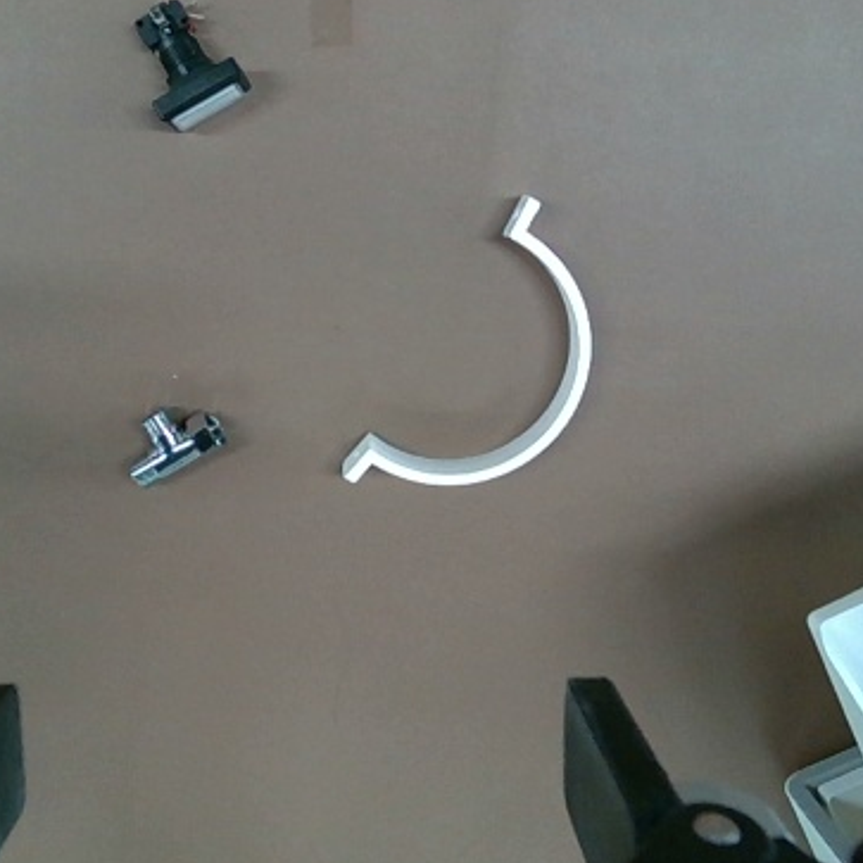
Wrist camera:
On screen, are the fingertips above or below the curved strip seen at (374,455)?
below
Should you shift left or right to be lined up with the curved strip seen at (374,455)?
right
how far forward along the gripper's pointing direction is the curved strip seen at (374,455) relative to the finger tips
378 mm
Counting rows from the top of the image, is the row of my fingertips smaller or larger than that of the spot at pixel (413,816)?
smaller
